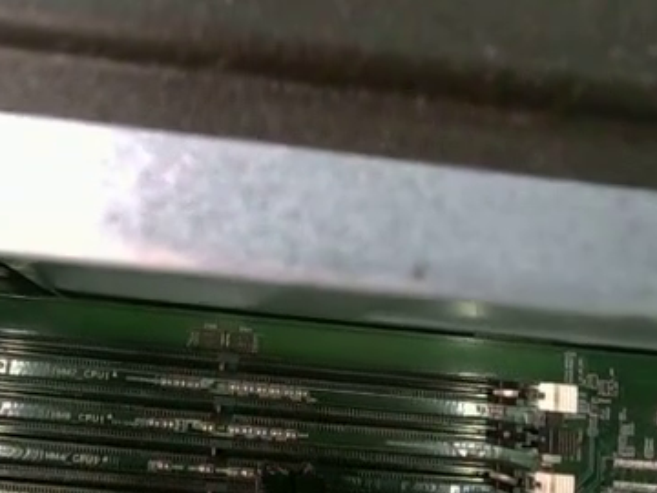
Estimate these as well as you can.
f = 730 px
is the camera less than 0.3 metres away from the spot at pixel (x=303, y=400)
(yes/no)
yes
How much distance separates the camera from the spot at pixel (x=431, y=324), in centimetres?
Approximately 19.0 centimetres.
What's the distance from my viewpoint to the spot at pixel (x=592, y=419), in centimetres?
I'd say 19.8 centimetres.
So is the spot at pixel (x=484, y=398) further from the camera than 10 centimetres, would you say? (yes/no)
yes
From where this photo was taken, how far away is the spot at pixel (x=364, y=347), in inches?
7.4 inches, roughly.
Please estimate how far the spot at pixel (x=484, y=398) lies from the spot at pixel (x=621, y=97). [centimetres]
Somewhere around 16.1 centimetres.
